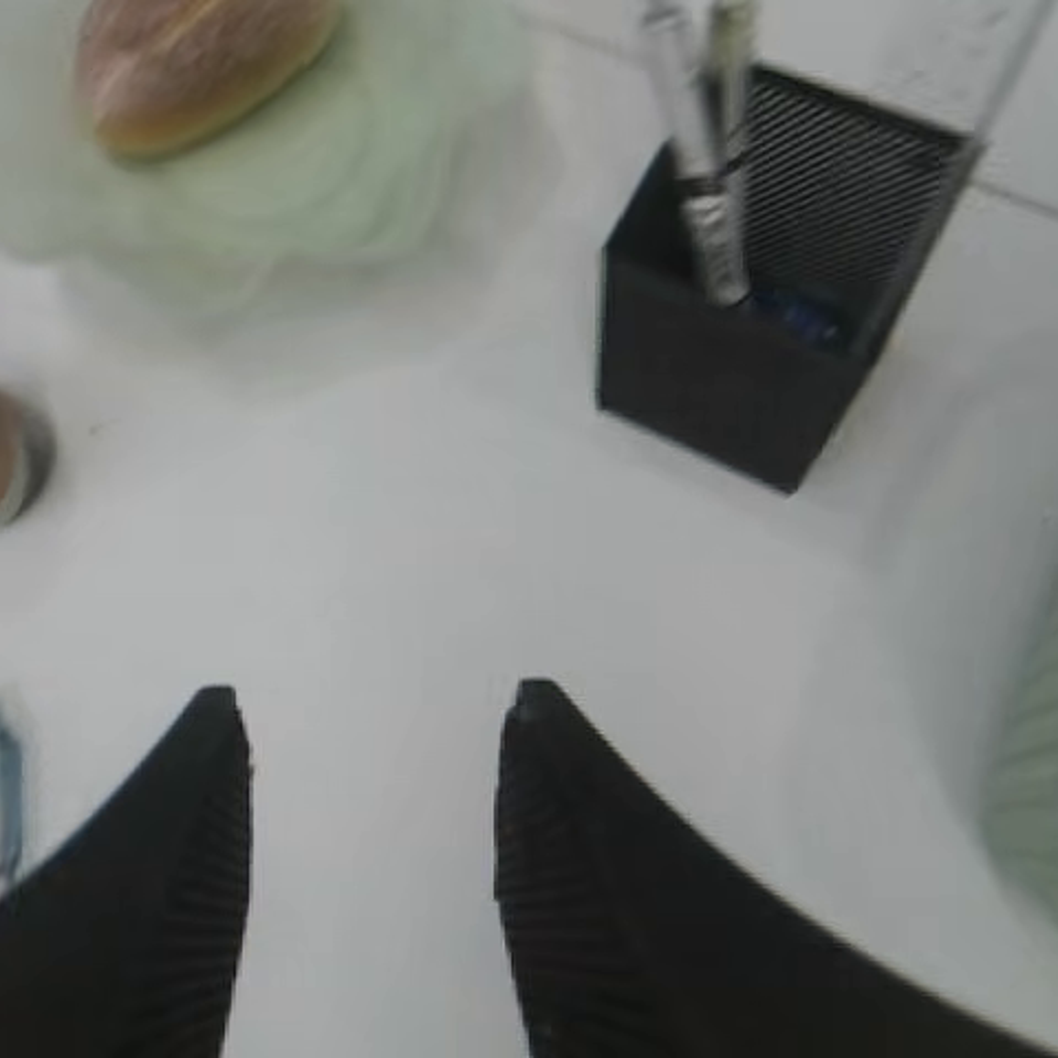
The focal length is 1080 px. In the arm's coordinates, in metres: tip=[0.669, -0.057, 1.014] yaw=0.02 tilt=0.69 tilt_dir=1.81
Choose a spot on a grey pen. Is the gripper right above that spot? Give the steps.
Grey pen: at (675, 60)
Going straight down, the gripper lands at: (483, 737)
Error right in the picture ≈ 0.058 m
Error up in the picture ≈ 0.158 m
Picture right, in the arm's axes = (cos(yaw), sin(yaw)) = (cos(0.02), sin(0.02)) = (1.000, 0.020)
Picture up, in the arm's axes = (-sin(yaw), cos(yaw)) = (-0.020, 1.000)
Move = error right × picture right + error up × picture up = 0.058 × (1.000, 0.020) + 0.158 × (-0.020, 1.000) = (0.055, 0.159) m
Goal = tip + move = (0.669, -0.057) + (0.055, 0.159) = (0.724, 0.102) m
Length of the move = √(0.055² + 0.159²) = 0.168 m
Lined up (within 0.02 m)? 0.168 ≥ 0.02, so no
